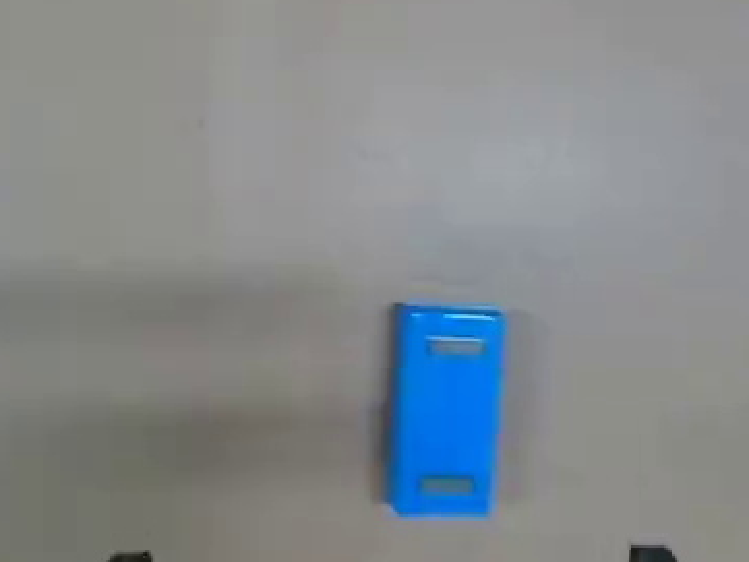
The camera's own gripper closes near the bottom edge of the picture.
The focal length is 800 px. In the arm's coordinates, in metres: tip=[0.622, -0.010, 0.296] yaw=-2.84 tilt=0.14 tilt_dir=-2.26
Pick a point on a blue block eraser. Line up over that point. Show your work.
Blue block eraser: at (447, 346)
Spot straight below the gripper: (369, 352)
Error right in the image ~ 0.039 m
Error up in the image ~ 0.007 m
Image right, in the arm's axes = (cos(yaw), sin(yaw)) = (cos(-2.84), sin(-2.84)) = (-0.955, -0.297)
Image up, in the arm's axes = (-sin(yaw), cos(yaw)) = (0.297, -0.955)
Move = error right * image right + error up * image up = 0.039 * (-0.955, -0.297) + 0.007 * (0.297, -0.955) = (-0.035, -0.018) m
New position = tip + move = (0.622, -0.010) + (-0.035, -0.018) = (0.587, -0.028) m
Length of the move = sqrt((-0.035)**2 + (-0.018)**2) = 0.039 m
Lined up before the move (within 0.02 m)? 0.039 >= 0.02, so no
